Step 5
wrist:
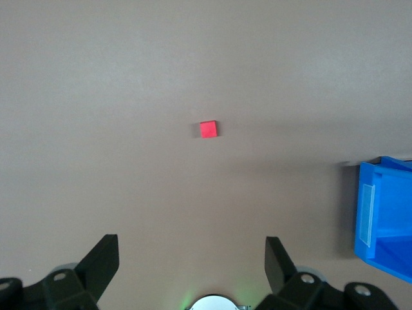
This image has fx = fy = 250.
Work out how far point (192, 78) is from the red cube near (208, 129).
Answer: 0.123m
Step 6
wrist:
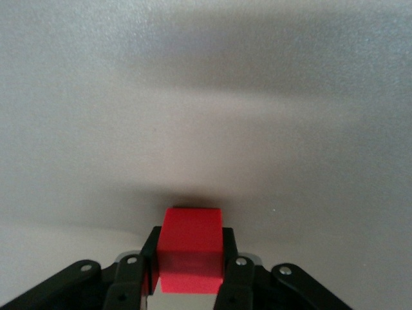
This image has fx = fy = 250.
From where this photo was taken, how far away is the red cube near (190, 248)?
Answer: 0.131m
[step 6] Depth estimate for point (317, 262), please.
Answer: 0.162m
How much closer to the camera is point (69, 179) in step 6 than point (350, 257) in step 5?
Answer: 0.519m
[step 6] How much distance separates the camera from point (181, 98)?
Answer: 0.126m
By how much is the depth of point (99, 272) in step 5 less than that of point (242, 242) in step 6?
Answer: 0.037m
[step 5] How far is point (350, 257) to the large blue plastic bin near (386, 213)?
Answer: 0.150m
